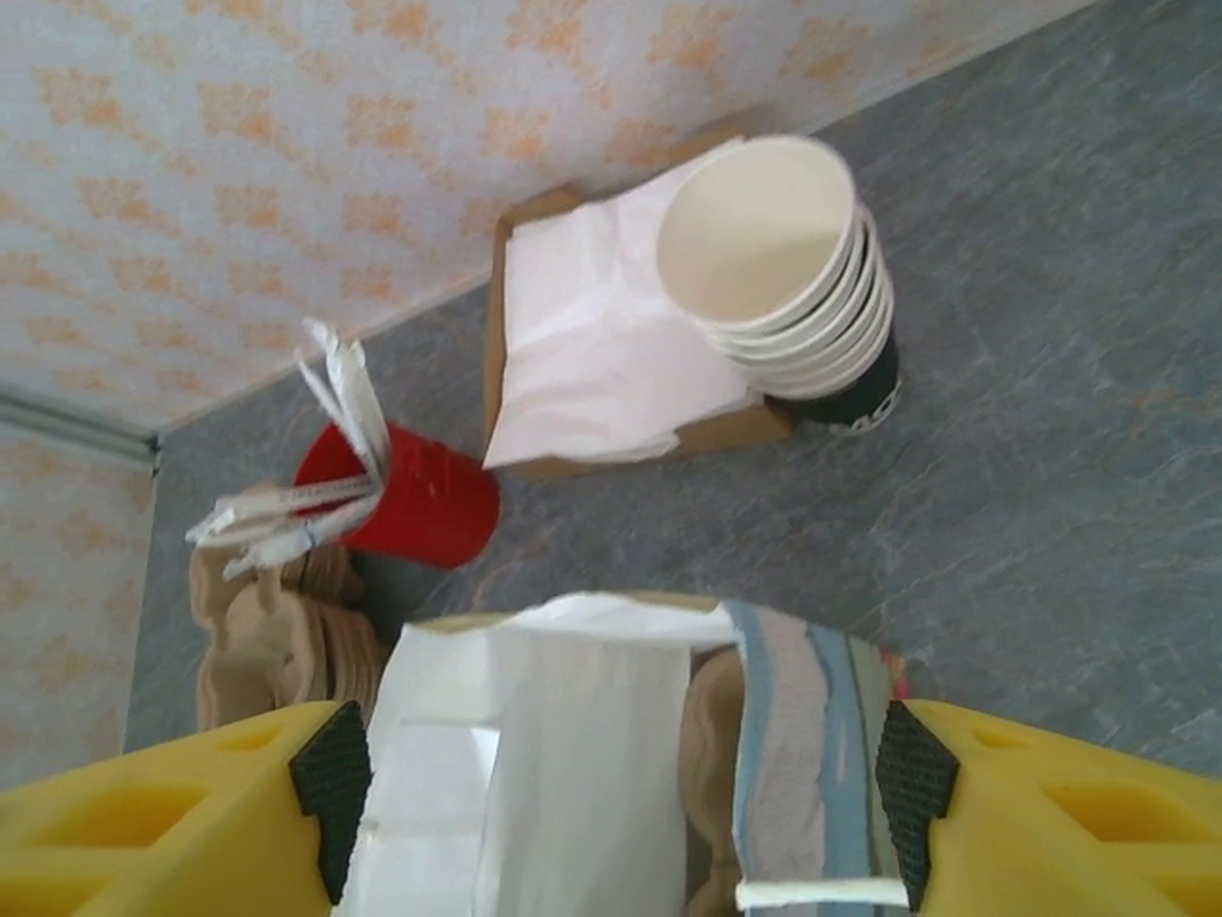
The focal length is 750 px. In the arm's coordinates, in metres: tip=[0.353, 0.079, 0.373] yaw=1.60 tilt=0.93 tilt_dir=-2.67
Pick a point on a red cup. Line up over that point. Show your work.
Red cup: pixel (440, 507)
Where the gripper would land: (968, 729)
Error right in the image ≈ -0.311 m
Error up in the image ≈ 0.148 m
Image right, in the arm's axes = (cos(yaw), sin(yaw)) = (cos(1.60), sin(1.60)) = (-0.029, 1.000)
Image up, in the arm's axes = (-sin(yaw), cos(yaw)) = (-1.000, -0.029)
Move = error right * image right + error up * image up = -0.311 * (-0.029, 1.000) + 0.148 * (-1.000, -0.029) = (-0.139, -0.315) m
New position = tip + move = (0.353, 0.079) + (-0.139, -0.315) = (0.214, -0.236) m
Distance to move = sqrt((-0.139)^2 + (-0.315)^2) = 0.344 m
Already lined up (within 0.02 m)? 0.344 >= 0.02, so no
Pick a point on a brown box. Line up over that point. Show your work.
Brown box: pixel (757, 425)
Where the gripper would land: (968, 729)
Error right in the image ≈ -0.089 m
Error up in the image ≈ 0.176 m
Image right, in the arm's axes = (cos(yaw), sin(yaw)) = (cos(1.60), sin(1.60)) = (-0.029, 1.000)
Image up, in the arm's axes = (-sin(yaw), cos(yaw)) = (-1.000, -0.029)
Move = error right * image right + error up * image up = -0.089 * (-0.029, 1.000) + 0.176 * (-1.000, -0.029) = (-0.173, -0.094) m
New position = tip + move = (0.353, 0.079) + (-0.173, -0.094) = (0.180, -0.015) m
Distance to move = sqrt((-0.173)^2 + (-0.094)^2) = 0.197 m
Already lined up (within 0.02 m)? 0.197 >= 0.02, so no
